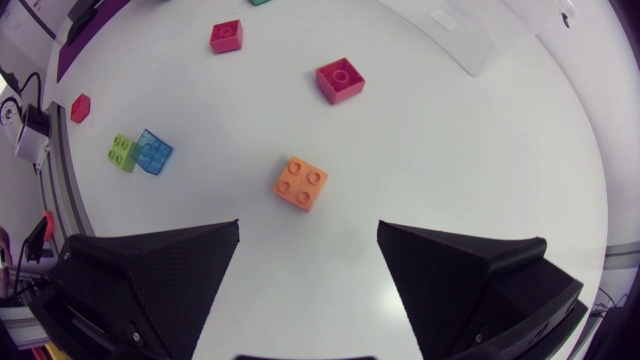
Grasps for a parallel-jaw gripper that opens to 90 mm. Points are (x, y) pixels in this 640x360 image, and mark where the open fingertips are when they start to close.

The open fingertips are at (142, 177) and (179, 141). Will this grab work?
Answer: Yes

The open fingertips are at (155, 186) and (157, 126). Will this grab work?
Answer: Yes

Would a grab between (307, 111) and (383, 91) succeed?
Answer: Yes

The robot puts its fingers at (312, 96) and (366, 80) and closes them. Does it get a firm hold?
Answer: Yes

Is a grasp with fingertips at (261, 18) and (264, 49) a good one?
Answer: No

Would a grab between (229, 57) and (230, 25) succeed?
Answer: Yes

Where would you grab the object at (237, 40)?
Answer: [[207, 45], [252, 36]]

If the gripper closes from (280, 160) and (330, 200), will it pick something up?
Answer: Yes

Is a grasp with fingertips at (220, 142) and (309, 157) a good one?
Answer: No

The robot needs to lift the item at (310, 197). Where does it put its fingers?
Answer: [[271, 170], [330, 202]]

